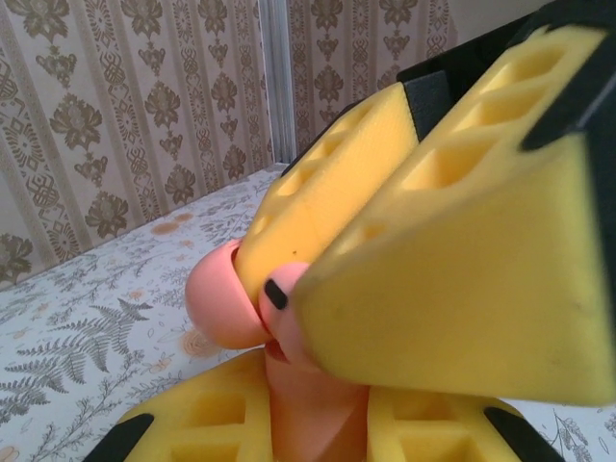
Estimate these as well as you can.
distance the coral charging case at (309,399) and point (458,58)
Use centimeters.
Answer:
9.0
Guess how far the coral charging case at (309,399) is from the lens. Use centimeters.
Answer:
6.7
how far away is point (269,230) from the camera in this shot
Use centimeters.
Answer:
7.4
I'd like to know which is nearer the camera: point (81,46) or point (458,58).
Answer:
point (458,58)
